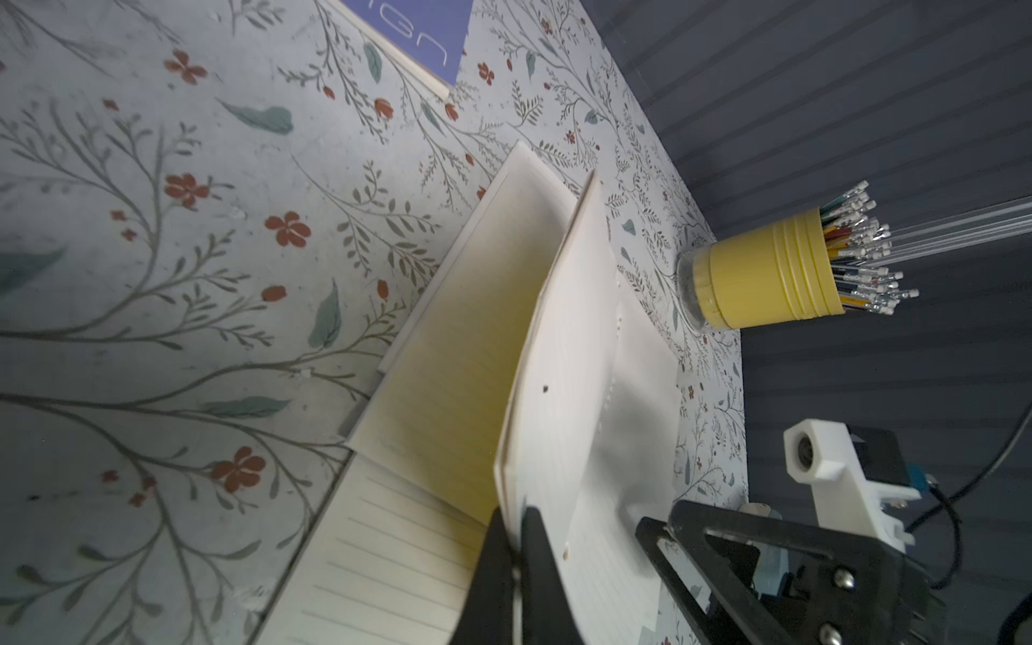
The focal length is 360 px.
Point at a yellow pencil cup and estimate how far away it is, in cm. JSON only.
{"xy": [761, 278], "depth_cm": 40.8}
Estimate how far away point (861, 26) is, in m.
0.42
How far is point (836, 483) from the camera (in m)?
0.20
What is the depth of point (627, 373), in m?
0.33
